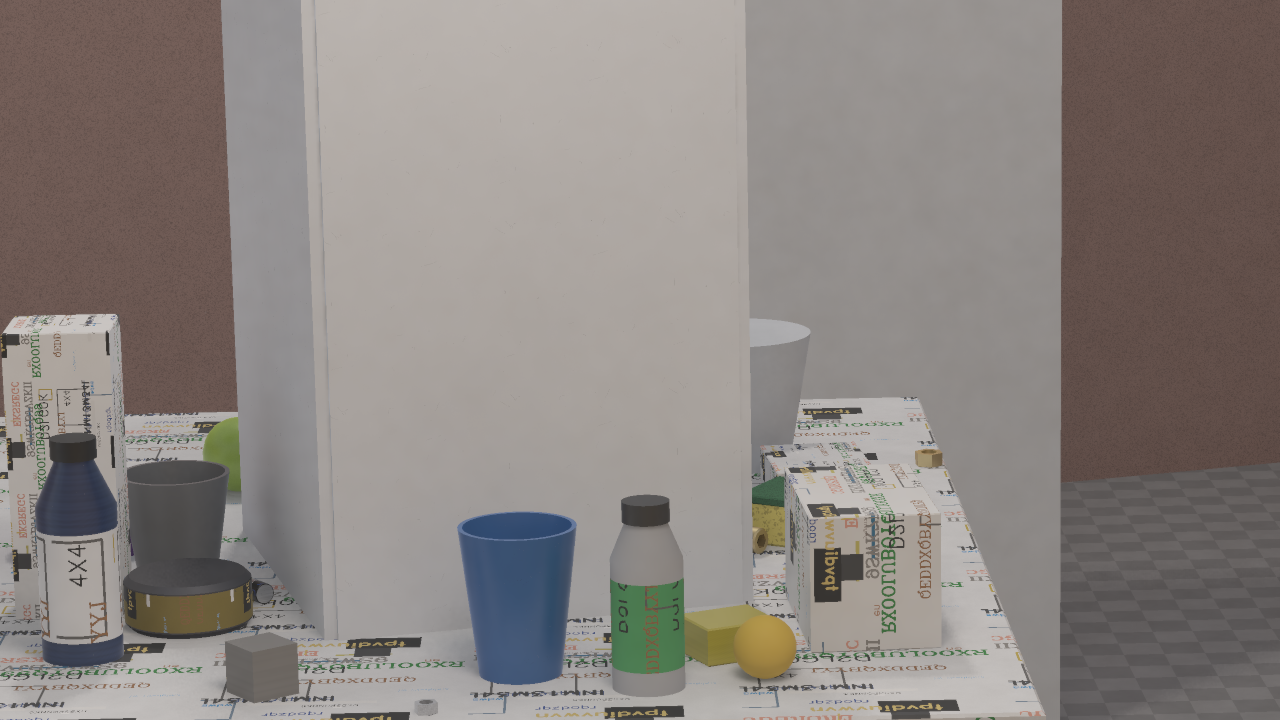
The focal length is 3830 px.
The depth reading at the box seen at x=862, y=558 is 2.4 m.
